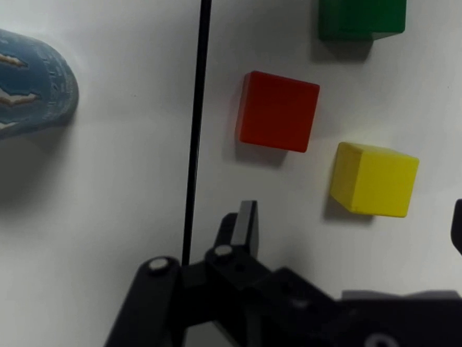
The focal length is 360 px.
Tell me: the blue can or the red block seen at <277, 104>, which is nearer the camera?
the blue can
Give the depth of the yellow block seen at <375, 170> relative to the camera.
10.7 inches
How wide must the gripper open to fit around the red block seen at <277, 104>?
2.0 inches
How wide is the yellow block seen at <375, 170>, so I know how far to open the claw?
2.6 inches
